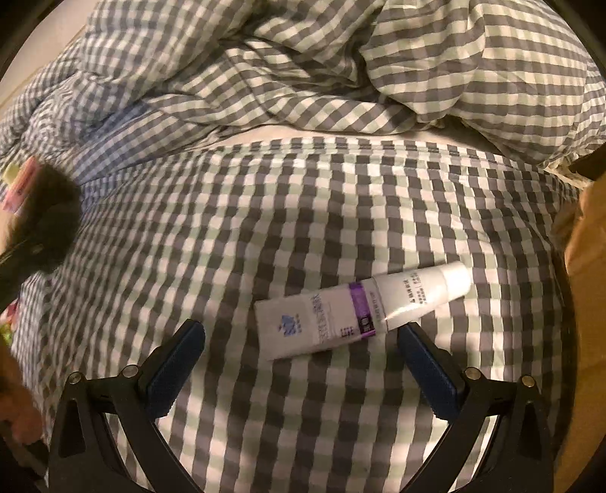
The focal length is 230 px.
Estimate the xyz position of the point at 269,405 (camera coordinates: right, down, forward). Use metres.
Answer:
(-0.017, 0.076, 0.100)

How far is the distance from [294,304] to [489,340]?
11.3cm

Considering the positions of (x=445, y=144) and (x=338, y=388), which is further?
(x=445, y=144)

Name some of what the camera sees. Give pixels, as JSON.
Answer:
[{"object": "purple band", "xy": [360, 311]}]

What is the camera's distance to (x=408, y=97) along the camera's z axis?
5.16 inches

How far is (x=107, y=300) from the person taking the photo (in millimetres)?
142

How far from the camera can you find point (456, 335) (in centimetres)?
9.8

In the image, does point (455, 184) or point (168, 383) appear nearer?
point (168, 383)

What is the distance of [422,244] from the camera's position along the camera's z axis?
128 millimetres

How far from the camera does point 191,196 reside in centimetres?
17.4

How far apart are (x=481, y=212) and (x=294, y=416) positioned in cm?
17.6

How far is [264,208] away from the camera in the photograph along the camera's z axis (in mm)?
155

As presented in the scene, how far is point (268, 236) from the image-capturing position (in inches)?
5.69

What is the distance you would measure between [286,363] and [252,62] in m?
0.237

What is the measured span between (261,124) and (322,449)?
266 mm

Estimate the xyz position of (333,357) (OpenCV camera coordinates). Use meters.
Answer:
(0.015, 0.050, 0.106)

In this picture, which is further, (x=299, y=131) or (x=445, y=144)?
(x=299, y=131)

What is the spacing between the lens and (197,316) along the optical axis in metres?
0.126
